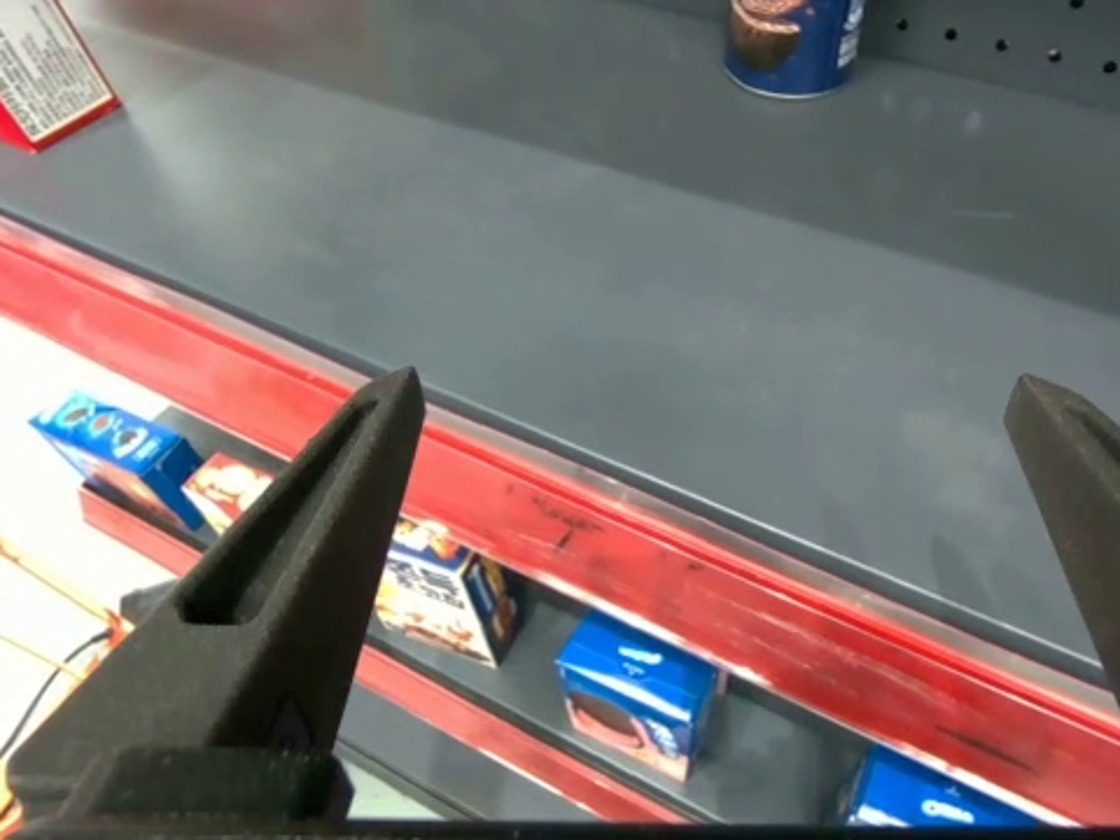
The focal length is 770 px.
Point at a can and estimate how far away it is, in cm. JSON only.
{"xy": [792, 36], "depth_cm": 35.7}
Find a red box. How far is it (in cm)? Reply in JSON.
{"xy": [12, 80], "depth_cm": 33.2}
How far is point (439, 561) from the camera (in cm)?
50.1
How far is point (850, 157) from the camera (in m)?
0.356
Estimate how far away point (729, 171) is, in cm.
34.7
